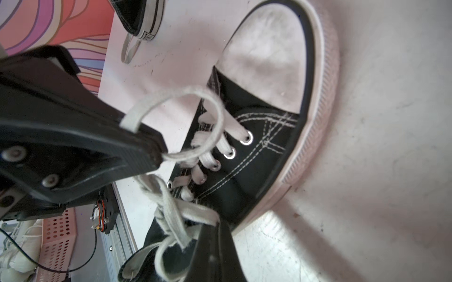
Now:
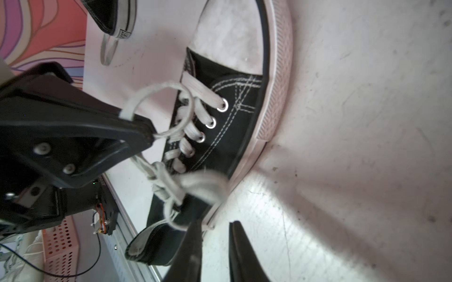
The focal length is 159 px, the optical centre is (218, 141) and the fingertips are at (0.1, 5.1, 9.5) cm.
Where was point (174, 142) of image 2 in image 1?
[185, 167]
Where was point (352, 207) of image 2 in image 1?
out of view
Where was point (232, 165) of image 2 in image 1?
[247, 206]
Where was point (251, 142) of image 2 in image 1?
[274, 186]
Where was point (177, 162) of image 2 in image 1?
[185, 190]
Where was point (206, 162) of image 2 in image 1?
[217, 195]
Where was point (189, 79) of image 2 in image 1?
[212, 103]
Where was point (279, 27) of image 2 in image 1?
[327, 63]
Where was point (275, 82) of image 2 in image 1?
[313, 124]
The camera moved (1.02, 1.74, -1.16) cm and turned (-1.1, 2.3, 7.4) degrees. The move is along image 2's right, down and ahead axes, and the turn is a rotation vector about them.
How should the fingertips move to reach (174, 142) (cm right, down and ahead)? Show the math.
Match in image 1: (185, 167)
Lens distortion: small
Without the rotation = (185, 167) rotated by (1.1, -2.3, -7.4) degrees = (182, 169)
Shift in y = 169 - 142 = 27 px
Pixels from centre = 169 - 141 = 28 px
Depth = (focal length × move down - pixels from centre × move ahead) / shift = (159 × 1.74 - 28 × (-1.16)) / 27 = (276.66 - (-32.48)) / 27 = 309.14 / 27 = 11.4 cm
Right of the camera = (x - centre x) × depth / focal length = (174 - 218) × 11.4 / 159 = -3.2 cm
Down from the camera = (y - centre y) × depth / focal length = (142 - 141) × 11.4 / 159 = 0.1 cm
From the fingertips = (right, down, depth) - fingertips = (-3.2, 0.1, 11.4) - (0.1, 5.1, 9.5) = (-3.3, -5.0, 1.9) cm
Between the fingers? no
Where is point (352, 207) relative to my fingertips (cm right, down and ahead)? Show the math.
Match in image 1: out of view, so can't triangulate
Depth ≈ 9.2 cm
Right of the camera ≈ 7.8 cm
Down from the camera ≈ 3.6 cm
From the fingertips = (right, down, depth) - fingertips = (7.8, 3.6, 9.2) - (0.1, 5.1, 9.5) = (7.7, -1.5, -0.3) cm
Between the fingers? no
